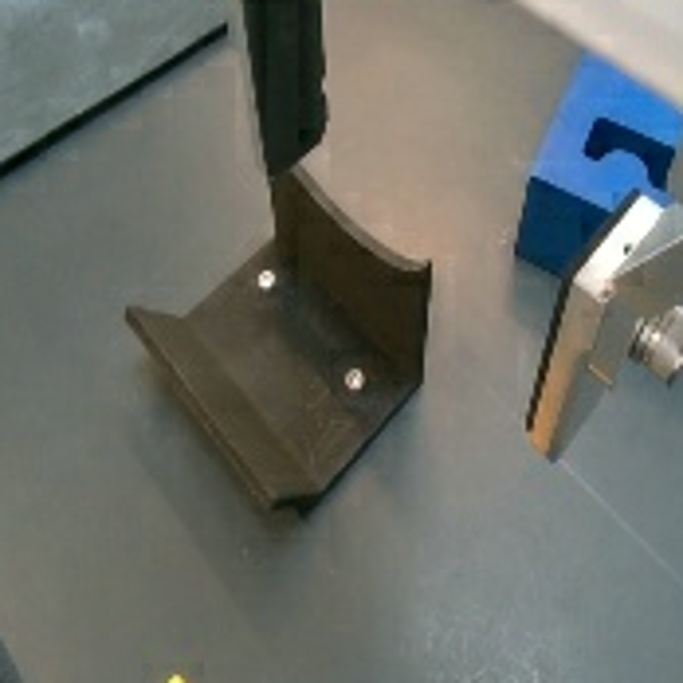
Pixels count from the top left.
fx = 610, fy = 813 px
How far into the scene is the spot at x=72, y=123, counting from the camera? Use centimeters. 45.1 cm
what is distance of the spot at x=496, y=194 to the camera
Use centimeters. 40.7 cm
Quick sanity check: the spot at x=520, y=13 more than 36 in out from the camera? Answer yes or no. No
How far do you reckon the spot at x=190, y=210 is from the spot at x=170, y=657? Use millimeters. 219 mm
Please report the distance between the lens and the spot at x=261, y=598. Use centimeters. 29.1 cm
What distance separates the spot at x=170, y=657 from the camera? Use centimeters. 28.0 cm
